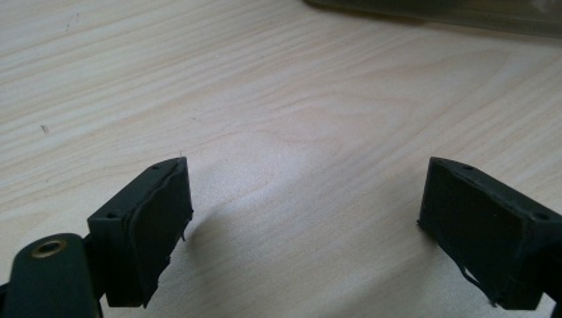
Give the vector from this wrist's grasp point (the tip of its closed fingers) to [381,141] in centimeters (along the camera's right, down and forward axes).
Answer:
(3.1, -1.5, 0.4)

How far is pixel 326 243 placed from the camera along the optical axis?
0.100 m

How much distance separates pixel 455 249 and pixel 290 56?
111 millimetres

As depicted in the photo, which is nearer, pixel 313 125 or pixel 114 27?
pixel 313 125

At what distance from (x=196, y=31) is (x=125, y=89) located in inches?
2.00

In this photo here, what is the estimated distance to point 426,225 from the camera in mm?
97

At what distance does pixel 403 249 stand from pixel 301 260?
1.36 inches

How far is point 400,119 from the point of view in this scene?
122 mm

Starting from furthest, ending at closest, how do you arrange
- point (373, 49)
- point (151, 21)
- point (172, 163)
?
point (151, 21), point (373, 49), point (172, 163)

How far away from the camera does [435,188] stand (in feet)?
0.276

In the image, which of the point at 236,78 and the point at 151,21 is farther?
the point at 151,21

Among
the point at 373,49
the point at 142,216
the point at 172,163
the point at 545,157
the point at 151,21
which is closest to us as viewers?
the point at 142,216

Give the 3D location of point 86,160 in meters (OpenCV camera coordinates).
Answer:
(-0.084, 0.001, 0.123)

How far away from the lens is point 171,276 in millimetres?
98

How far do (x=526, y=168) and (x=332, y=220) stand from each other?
77mm

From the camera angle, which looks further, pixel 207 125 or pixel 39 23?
pixel 39 23

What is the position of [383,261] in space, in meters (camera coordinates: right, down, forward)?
(0.034, 0.034, 0.095)

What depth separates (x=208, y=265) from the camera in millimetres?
99

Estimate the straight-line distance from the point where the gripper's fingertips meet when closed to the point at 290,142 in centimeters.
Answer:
1.7

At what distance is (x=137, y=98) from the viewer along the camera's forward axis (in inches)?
5.45

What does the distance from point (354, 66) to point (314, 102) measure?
2.9cm

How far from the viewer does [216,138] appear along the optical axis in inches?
4.89

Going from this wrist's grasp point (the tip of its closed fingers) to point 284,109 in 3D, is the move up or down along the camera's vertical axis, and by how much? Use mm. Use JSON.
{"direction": "up", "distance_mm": 30}

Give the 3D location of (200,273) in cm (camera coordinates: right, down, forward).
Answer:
(-2.7, 3.9, 9.8)

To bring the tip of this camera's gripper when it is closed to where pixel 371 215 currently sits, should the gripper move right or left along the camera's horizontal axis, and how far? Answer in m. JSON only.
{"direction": "right", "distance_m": 0.023}

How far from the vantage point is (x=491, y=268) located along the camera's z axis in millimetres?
66

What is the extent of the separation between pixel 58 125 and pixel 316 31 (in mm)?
135
